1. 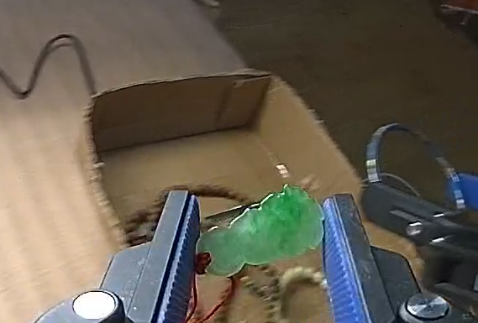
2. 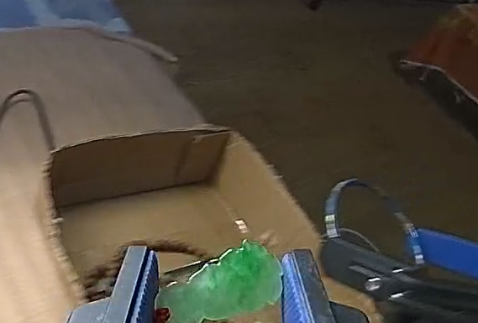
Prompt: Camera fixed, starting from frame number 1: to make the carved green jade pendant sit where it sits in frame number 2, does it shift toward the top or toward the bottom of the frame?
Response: toward the bottom

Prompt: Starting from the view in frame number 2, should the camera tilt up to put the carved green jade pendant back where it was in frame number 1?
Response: no

